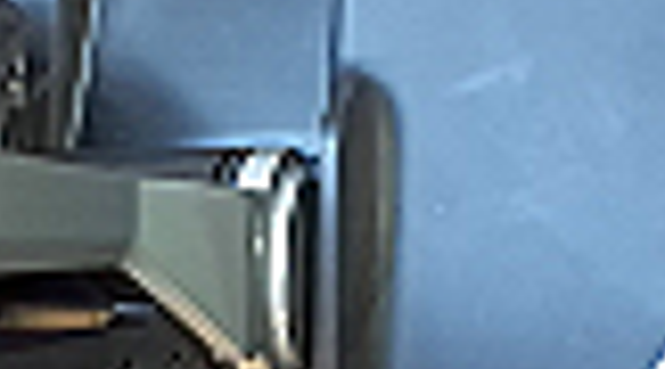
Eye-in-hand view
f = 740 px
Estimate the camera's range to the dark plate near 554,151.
It's 39.0 centimeters away.
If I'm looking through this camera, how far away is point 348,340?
Depth: 38.7 centimeters.
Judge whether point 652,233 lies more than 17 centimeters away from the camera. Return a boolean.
true
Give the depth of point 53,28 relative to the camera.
The depth is 48.4 centimeters.
